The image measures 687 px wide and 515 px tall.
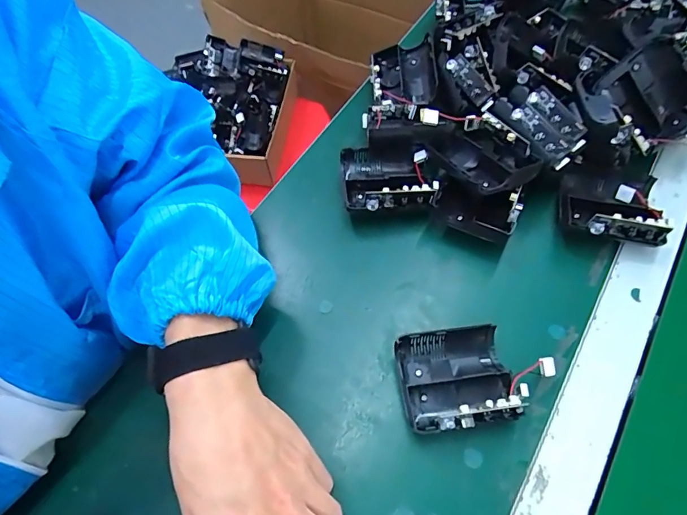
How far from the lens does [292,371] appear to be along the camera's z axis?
0.345m

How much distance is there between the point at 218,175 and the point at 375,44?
1.006m

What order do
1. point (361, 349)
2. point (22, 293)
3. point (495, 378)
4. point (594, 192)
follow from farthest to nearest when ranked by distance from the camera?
point (594, 192), point (361, 349), point (495, 378), point (22, 293)

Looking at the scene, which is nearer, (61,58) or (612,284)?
(61,58)

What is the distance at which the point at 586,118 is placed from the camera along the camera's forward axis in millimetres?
361

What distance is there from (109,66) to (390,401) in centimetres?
30.6

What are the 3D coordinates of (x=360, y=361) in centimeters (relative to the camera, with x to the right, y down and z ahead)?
(1.3, 8.1, 34.3)

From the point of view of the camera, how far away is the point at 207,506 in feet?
0.781

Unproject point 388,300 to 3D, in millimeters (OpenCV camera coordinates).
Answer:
(38, 36, 365)

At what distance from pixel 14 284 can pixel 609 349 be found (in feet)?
1.305

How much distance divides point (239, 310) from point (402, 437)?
14.9 cm

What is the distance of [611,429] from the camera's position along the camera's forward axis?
1.023 ft

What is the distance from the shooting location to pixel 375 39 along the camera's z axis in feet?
3.857

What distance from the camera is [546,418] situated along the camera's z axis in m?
0.318

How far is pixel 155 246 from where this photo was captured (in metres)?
0.278

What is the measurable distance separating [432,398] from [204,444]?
0.521ft

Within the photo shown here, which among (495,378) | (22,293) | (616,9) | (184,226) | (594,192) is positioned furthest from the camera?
(616,9)

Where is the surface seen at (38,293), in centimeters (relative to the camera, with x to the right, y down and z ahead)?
(-17.1, 2.0, 24.5)

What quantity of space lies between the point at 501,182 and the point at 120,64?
0.296m

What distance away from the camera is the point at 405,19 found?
3.663 ft

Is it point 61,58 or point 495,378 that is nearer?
point 61,58

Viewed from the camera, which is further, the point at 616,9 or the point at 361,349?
the point at 616,9

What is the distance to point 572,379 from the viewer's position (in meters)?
0.330
